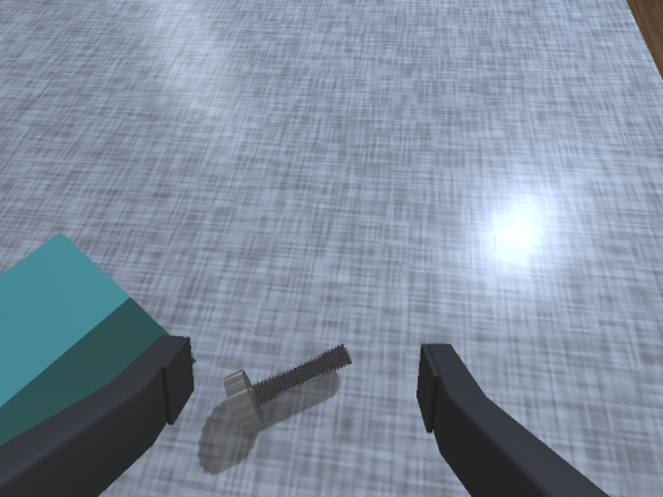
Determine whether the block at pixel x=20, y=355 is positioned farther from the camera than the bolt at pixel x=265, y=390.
no

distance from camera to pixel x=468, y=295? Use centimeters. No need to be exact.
20

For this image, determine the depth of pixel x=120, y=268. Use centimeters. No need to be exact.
22

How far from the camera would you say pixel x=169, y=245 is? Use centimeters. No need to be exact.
23

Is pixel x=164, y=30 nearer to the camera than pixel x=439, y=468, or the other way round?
pixel x=439, y=468

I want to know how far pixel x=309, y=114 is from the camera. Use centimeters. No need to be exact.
28

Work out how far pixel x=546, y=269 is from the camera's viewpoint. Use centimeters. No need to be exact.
21

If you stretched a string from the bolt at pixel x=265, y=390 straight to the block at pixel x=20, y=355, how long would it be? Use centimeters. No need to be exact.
8

